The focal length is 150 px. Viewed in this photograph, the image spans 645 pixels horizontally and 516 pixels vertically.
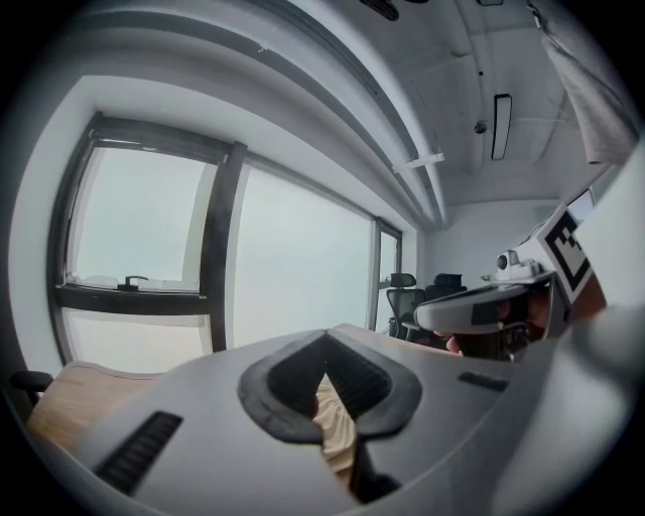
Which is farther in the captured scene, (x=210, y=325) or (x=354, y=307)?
(x=354, y=307)

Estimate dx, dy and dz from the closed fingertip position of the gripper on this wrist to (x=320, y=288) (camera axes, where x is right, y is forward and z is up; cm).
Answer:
(-3.3, 115.5, -21.7)

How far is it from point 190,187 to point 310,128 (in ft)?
2.46

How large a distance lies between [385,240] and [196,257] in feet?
7.21

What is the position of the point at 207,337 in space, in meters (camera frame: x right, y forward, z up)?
(-0.602, 0.614, -0.415)

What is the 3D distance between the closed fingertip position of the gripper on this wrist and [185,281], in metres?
0.87

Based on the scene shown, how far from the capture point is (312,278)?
47.42 inches

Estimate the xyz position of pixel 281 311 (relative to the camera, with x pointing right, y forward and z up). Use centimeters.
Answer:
(-29.4, 100.1, -38.4)

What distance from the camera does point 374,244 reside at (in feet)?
6.16

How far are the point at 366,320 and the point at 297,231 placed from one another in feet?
4.62

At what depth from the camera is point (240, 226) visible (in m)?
0.82

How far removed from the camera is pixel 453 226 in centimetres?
248.1

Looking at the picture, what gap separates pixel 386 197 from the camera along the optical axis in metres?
1.44

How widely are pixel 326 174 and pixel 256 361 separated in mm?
1188

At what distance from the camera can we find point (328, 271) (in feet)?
4.36

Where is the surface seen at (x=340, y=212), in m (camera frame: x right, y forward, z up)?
(0.159, 1.454, 0.441)

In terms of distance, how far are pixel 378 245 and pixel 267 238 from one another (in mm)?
1423

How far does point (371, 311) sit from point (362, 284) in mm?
411

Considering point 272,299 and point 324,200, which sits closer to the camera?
point 272,299

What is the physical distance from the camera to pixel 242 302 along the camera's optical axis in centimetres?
82.3

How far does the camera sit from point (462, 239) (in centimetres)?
237.2

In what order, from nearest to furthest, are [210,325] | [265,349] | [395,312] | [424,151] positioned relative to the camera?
[265,349]
[210,325]
[424,151]
[395,312]

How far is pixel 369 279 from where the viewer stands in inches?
71.97

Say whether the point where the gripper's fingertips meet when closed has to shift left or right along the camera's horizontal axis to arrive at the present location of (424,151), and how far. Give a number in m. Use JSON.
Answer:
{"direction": "right", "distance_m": 0.770}

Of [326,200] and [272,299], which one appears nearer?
[272,299]

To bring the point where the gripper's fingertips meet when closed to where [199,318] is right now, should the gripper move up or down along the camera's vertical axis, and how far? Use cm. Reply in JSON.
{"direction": "down", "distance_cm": 26.6}

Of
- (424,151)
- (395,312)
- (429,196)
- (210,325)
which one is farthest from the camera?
(429,196)
